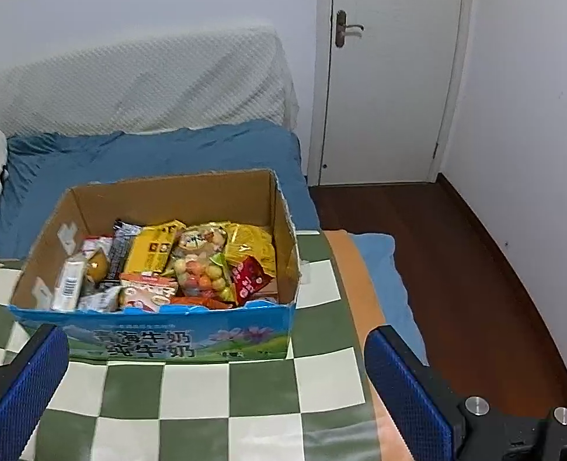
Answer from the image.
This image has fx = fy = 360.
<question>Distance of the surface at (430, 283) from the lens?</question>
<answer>Around 1.700 meters.</answer>
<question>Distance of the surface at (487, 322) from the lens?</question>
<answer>Around 1.524 meters.</answer>
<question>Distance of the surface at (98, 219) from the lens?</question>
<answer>Around 0.538 meters.</answer>
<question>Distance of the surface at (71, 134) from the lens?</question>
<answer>Around 1.480 meters.</answer>
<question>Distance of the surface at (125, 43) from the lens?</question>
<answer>Around 1.323 meters.</answer>
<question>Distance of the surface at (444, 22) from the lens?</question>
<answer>Around 1.634 meters.</answer>
